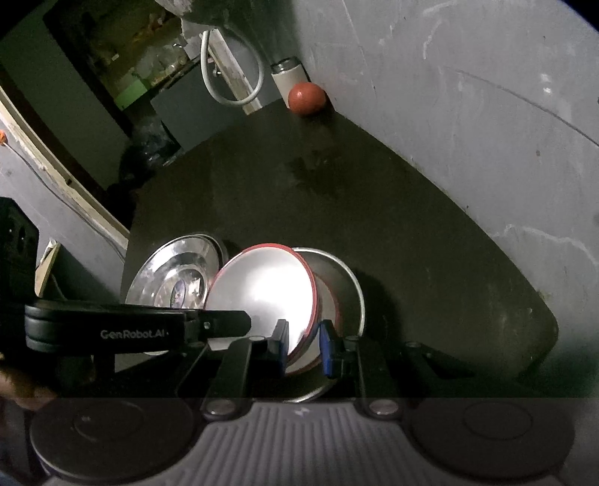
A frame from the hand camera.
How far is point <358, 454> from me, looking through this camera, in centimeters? ~3.8 centimeters
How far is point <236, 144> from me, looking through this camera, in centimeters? ~54.5 centimeters
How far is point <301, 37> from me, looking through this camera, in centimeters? ~38.3 centimeters
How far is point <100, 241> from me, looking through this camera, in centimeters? ~93.9 centimeters
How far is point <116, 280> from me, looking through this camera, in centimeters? ~109.7 centimeters
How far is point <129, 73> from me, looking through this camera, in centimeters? ~140.2 centimeters
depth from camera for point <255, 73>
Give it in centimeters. ~74.9 centimeters
